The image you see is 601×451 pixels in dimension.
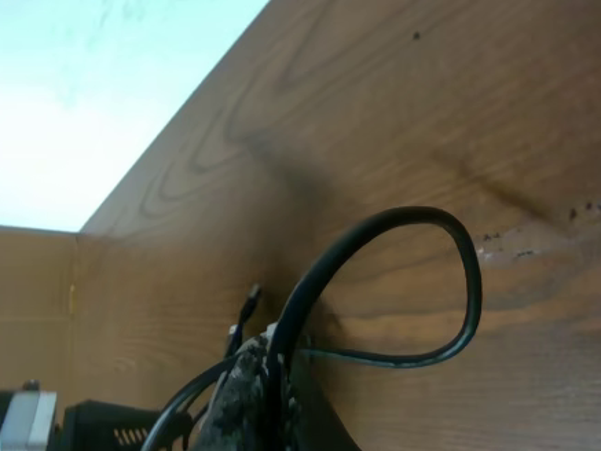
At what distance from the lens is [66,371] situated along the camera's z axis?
1.037 meters

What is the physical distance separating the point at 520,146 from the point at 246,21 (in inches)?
13.50

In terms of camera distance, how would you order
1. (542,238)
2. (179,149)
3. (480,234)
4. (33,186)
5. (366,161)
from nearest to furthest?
(542,238) < (480,234) < (366,161) < (179,149) < (33,186)

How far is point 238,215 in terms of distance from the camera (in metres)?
0.461

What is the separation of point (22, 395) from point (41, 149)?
57.9 cm

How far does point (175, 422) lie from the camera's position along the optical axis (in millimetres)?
316

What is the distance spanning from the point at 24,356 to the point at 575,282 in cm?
113.5

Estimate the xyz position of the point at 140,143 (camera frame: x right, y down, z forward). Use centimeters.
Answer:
(-26.1, -13.4, 71.2)

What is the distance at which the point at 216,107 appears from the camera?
52.7cm

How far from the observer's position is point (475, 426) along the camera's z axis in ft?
0.785

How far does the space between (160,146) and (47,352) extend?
2.227 ft

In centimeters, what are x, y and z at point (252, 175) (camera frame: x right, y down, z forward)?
(-4.9, -5.0, 44.6)

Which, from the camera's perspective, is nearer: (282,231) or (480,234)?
(480,234)

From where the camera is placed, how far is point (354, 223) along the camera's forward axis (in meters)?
0.326

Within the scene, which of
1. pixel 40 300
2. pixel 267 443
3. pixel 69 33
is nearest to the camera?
pixel 267 443

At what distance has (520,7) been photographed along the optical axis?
0.805 feet

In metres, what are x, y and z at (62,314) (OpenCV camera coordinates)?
(-0.594, 0.222, 1.064)

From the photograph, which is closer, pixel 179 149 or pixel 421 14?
pixel 421 14

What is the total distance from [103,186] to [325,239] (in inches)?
26.24

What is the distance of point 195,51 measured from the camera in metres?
0.512

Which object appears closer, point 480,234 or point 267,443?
point 267,443

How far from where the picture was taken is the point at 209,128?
53.9 cm

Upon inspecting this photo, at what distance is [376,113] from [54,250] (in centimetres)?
103.2
